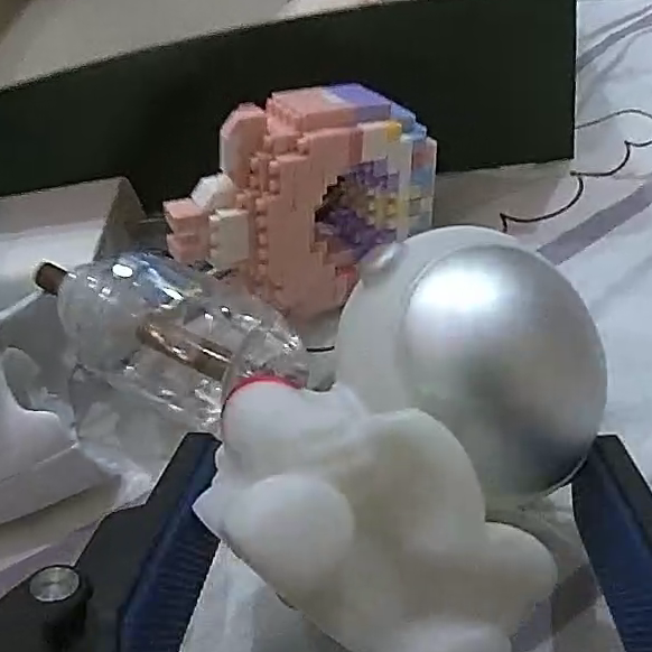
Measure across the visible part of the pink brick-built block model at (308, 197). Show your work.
Actual size: about 5.1 cm
Edge pixels: (244, 287), (382, 96)
Apparent size = sqrt((382 - 244)^2 + (287 - 96)^2) = 236 px
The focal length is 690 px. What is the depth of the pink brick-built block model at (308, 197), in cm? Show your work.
Depth = focal length * actual size / apparent size = 690 * 5.1 / 236 = 14.9 cm
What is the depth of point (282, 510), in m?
0.08
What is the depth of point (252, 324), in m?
0.14
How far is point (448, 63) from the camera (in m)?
0.17
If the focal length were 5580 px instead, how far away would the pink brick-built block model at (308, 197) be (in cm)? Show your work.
Depth = focal length * actual size / apparent size = 5580 * 5.1 / 236 = 120.6 cm
